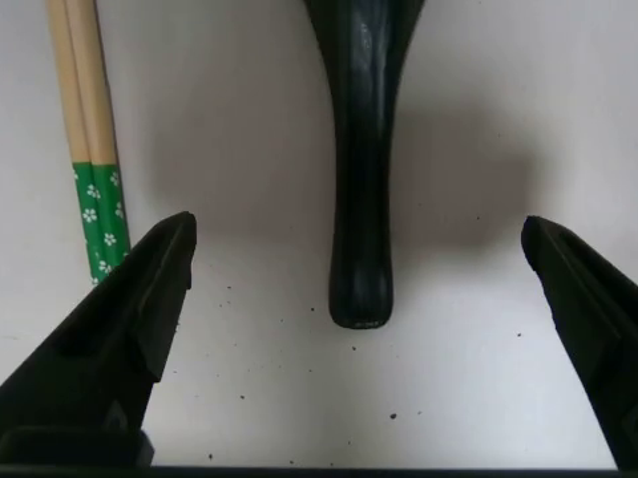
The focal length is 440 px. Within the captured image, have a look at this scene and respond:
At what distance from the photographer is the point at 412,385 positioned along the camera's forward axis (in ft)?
0.561

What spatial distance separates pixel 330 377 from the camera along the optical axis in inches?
6.84

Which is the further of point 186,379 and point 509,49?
point 186,379

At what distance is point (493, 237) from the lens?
0.501 feet

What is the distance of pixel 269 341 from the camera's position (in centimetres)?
17.3

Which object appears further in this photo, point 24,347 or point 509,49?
point 24,347

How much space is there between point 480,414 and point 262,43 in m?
0.161

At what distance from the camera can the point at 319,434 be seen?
18.1 centimetres

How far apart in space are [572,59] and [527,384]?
0.387 ft

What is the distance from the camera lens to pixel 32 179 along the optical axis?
0.164 meters

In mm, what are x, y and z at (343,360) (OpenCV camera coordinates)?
(10, 48, 171)

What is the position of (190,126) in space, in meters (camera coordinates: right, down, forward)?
(-0.045, -0.040, 0.155)

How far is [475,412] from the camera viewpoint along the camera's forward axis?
0.172 meters

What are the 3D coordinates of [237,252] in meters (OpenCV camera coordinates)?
(-0.031, 0.005, 0.165)

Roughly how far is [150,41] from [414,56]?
89mm

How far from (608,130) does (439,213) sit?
61 mm

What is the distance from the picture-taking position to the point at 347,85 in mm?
132

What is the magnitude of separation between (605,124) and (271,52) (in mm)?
113

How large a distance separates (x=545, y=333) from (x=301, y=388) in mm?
97

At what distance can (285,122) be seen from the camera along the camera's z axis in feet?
0.494
